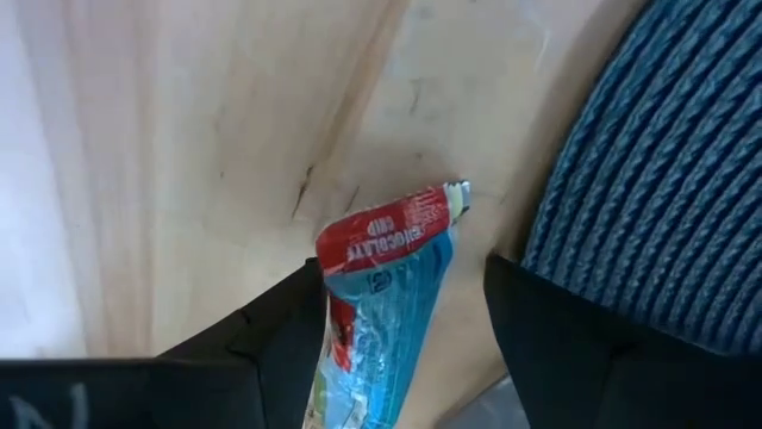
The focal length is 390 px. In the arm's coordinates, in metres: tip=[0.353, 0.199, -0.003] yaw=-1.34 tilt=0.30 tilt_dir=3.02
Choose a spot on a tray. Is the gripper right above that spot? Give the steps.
Tray: at (667, 179)
Going straight down, the gripper lands at: (416, 278)
Gap right in the picture ≈ 0.051 m
Gap up in the picture ≈ 0.036 m
Picture right, in the arm's axes = (cos(yaw), sin(yaw)) = (cos(-1.34), sin(-1.34)) = (0.229, -0.973)
Picture up, in the arm's axes = (-sin(yaw), cos(yaw)) = (0.973, 0.229)
Move = gap right × picture right + gap up × picture up = 0.051 × (0.229, -0.973) + 0.036 × (0.973, 0.229) = (0.047, -0.041) m
Target = tip + move = (0.353, 0.199) + (0.047, -0.041) = (0.400, 0.158) m
Distance to move = √(0.047² + (-0.041)²) = 0.062 m
Lined up (within 0.02 m)? 0.062 ≥ 0.02, so no
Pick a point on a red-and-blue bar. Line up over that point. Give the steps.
Red-and-blue bar: at (383, 286)
Going straight down, the gripper lands at: (416, 278)
Gap right in the picture ≈ -0.007 m
Gap up in the picture ≈ 0.018 m (measured parallel to the ground, though from here the point appears below the landing spot)
Picture right, in the arm's axes = (cos(yaw), sin(yaw)) = (cos(-1.34), sin(-1.34)) = (0.229, -0.973)
Picture up, in the arm's axes = (-sin(yaw), cos(yaw)) = (0.973, 0.229)
Move = gap right × picture right + gap up × picture up = -0.007 × (0.229, -0.973) + 0.018 × (0.973, 0.229) = (0.016, 0.011) m
Target = tip + move = (0.353, 0.199) + (0.016, 0.011) = (0.369, 0.210) m
Distance to move = √(0.016² + 0.011²) = 0.019 m
Lined up already (within 0.02 m)? 0.019 < 0.02, so yes
